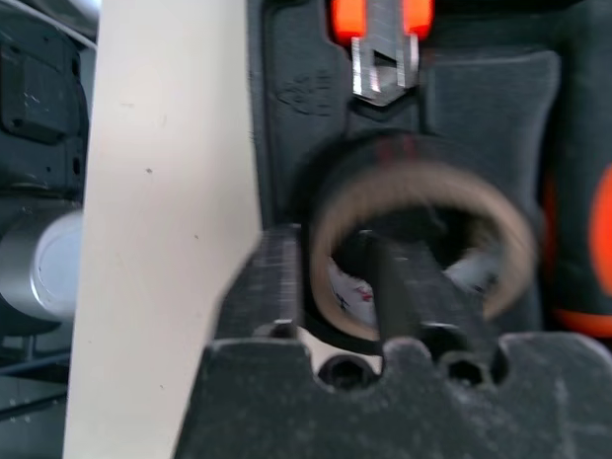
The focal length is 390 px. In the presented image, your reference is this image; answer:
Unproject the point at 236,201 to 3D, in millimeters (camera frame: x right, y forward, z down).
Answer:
(-25, 143, -10)

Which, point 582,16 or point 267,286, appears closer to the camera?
point 267,286

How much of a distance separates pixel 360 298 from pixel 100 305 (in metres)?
0.106

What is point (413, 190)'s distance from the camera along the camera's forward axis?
93 millimetres

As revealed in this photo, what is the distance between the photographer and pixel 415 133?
0.107 metres

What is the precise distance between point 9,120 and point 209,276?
208mm

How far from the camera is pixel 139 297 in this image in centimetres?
14.9

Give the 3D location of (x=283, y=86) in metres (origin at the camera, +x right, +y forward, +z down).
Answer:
(-0.006, 0.109, -0.040)

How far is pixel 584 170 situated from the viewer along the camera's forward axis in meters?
0.104

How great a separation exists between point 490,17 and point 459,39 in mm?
11

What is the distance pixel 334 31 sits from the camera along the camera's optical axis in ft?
0.363

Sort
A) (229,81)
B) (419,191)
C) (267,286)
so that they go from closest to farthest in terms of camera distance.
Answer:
1. (267,286)
2. (419,191)
3. (229,81)

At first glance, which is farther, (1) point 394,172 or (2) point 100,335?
(2) point 100,335

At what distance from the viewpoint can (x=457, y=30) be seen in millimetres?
113

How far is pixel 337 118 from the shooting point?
0.345 feet

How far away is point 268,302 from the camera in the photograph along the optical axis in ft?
0.218

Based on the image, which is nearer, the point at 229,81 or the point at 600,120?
the point at 600,120

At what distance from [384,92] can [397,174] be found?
0.096 ft

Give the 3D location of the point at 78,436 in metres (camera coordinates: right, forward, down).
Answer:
(-0.089, 0.152, 0.081)

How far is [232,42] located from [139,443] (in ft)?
0.510

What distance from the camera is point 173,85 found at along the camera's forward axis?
0.147 metres

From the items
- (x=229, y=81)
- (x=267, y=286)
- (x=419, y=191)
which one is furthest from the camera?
(x=229, y=81)
